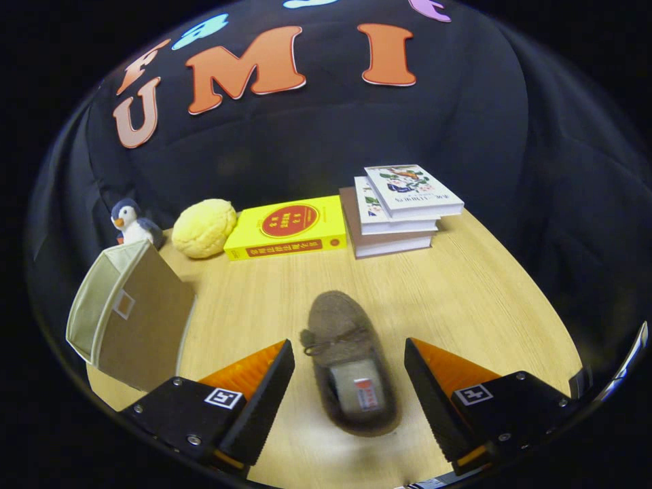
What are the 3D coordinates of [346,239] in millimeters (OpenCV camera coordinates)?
(40, -12, 442)

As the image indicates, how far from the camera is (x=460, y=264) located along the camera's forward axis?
378 mm

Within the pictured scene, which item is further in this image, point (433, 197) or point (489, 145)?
point (489, 145)

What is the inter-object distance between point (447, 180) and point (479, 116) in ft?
0.98

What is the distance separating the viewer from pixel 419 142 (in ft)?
1.87

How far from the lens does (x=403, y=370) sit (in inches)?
8.98

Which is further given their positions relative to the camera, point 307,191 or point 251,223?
point 307,191

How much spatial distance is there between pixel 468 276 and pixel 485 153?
21.31 inches

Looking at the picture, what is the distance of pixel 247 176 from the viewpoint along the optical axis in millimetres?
630

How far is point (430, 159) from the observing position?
0.61m

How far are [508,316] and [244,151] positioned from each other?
2.535 feet

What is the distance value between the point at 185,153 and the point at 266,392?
0.76m

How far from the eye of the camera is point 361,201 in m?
0.47

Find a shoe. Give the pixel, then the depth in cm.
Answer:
(350, 360), 19.8 cm

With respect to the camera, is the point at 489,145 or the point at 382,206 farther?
the point at 489,145

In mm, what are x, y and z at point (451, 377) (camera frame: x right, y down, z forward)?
(59, 75, 76)

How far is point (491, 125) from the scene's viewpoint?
1.558 feet

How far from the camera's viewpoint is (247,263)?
44.9 centimetres
